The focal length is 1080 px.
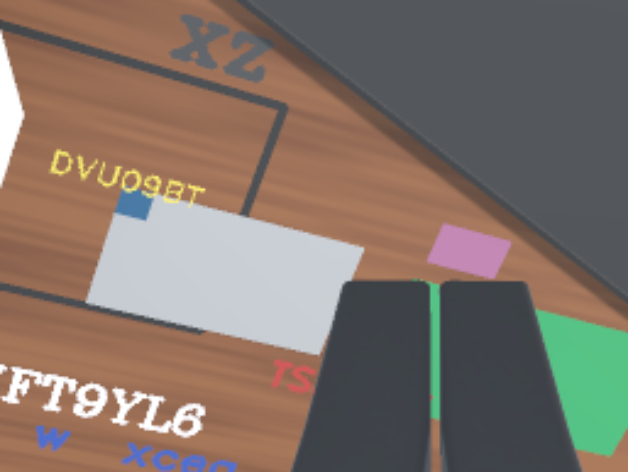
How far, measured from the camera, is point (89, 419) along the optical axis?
228 mm

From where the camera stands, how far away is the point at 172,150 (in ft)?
0.655

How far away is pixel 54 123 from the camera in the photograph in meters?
0.195

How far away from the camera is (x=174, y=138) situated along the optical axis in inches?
7.81

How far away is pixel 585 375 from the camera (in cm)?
23.7

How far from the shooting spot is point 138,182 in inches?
7.96

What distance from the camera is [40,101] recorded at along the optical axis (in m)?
0.192

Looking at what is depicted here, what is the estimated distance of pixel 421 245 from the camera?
0.216 metres

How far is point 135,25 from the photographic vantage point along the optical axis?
187 mm
